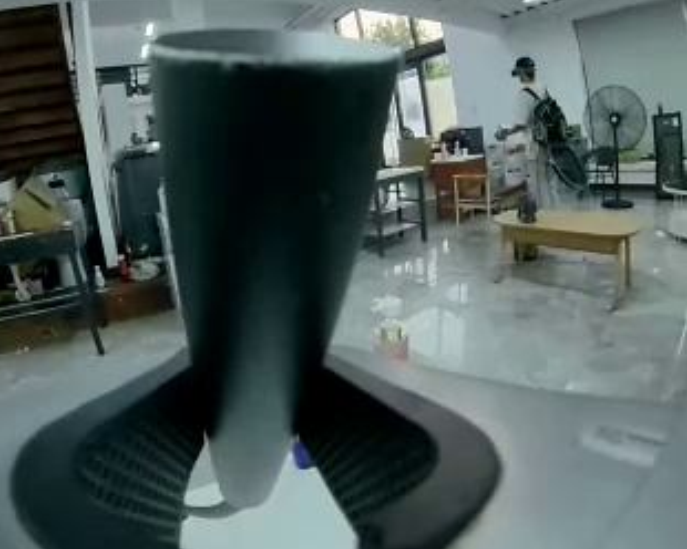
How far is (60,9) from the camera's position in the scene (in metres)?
1.622

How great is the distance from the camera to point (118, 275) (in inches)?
88.60

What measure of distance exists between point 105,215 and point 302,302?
2765mm

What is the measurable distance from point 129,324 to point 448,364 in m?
2.121

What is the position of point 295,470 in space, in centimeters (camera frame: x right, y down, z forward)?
(-6.7, 35.4, 58.7)

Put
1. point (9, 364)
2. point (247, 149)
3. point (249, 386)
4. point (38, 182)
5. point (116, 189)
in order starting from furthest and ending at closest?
point (116, 189), point (38, 182), point (9, 364), point (249, 386), point (247, 149)

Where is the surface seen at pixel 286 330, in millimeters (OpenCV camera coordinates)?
(-11, 11, 68)

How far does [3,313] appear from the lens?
1.461 meters

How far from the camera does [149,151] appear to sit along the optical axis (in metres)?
2.223

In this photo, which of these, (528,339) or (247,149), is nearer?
(247,149)

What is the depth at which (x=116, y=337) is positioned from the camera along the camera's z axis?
2.006 metres

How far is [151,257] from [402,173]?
2463 millimetres

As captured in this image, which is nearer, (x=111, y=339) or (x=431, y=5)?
(x=111, y=339)

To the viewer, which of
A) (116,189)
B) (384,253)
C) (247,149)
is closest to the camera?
(247,149)

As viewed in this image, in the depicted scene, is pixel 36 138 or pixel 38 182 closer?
pixel 38 182

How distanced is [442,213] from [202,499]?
439.0 centimetres

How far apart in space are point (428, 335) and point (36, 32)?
155.28 inches

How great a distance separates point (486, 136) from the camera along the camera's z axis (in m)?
5.779

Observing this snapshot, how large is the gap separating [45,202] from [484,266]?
3.458 meters

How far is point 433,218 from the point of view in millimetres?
4623

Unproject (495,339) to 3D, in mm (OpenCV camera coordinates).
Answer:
(845, 377, 1943)

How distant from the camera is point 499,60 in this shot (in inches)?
199.15

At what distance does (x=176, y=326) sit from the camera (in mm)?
2203
